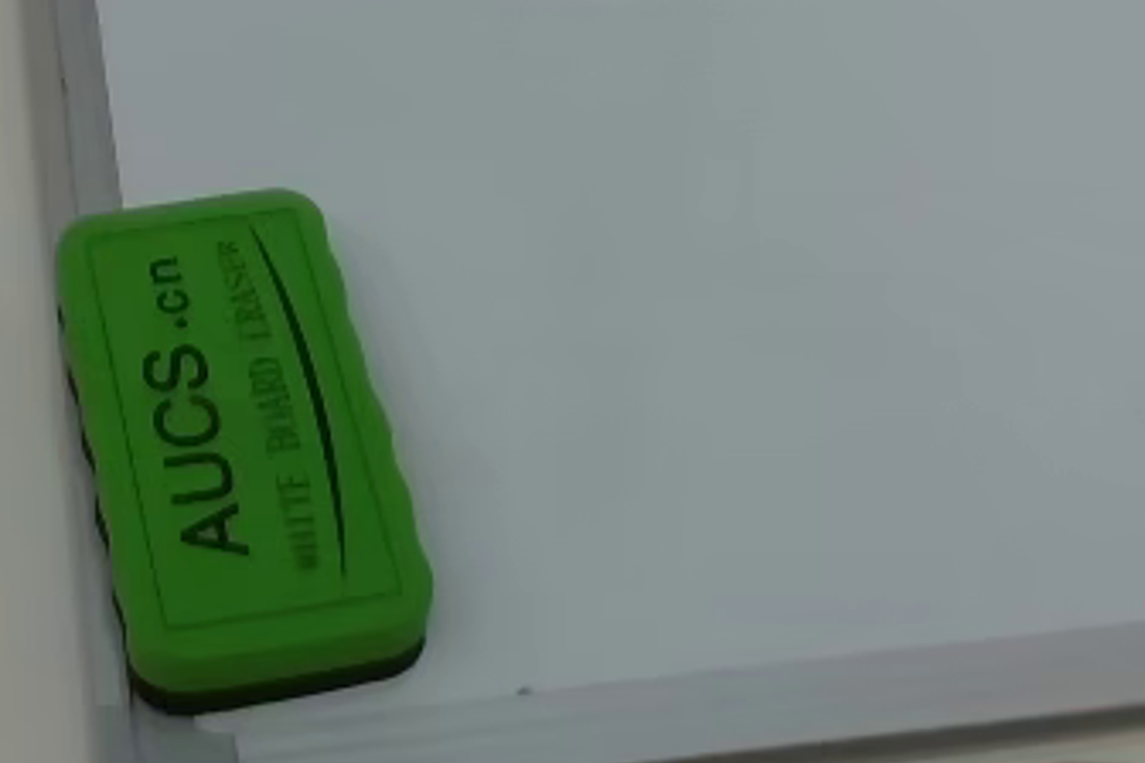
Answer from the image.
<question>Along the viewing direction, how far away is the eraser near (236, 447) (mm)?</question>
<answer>406</answer>
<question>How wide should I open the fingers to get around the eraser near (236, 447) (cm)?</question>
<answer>6.0</answer>
